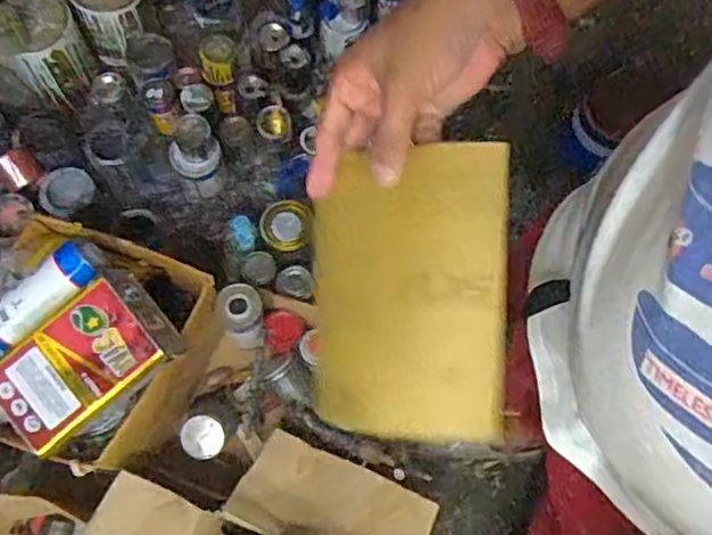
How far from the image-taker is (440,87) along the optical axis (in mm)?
420

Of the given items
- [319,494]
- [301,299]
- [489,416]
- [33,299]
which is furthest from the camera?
[301,299]

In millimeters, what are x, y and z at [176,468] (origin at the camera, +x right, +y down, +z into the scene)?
(-331, 371, 1252)

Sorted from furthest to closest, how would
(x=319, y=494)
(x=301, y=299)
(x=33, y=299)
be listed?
(x=301, y=299) → (x=319, y=494) → (x=33, y=299)

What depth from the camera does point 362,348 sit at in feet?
1.48

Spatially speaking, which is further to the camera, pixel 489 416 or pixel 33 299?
pixel 33 299

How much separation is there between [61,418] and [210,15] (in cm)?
82.2

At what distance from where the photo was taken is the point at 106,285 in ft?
3.30

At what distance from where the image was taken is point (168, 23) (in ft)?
4.74

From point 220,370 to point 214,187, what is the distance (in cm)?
39.1

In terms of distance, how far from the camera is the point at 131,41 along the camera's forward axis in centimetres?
142.0

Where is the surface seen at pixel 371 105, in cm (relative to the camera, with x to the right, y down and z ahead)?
(1.0, -10.7, 44.6)

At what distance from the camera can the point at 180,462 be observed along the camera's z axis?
1256 mm

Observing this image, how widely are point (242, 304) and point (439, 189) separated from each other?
0.83 meters

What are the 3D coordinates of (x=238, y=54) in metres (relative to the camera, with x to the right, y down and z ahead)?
(-0.248, -0.449, 1.425)

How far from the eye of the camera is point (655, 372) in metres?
0.34

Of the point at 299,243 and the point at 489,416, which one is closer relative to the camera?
the point at 489,416

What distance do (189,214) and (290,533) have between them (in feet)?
2.29

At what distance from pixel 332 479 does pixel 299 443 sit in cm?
8.4

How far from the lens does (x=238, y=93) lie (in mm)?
1430

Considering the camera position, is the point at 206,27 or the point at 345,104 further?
the point at 206,27

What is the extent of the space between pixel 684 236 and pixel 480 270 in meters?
0.14

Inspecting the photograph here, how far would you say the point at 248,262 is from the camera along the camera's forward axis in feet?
4.16
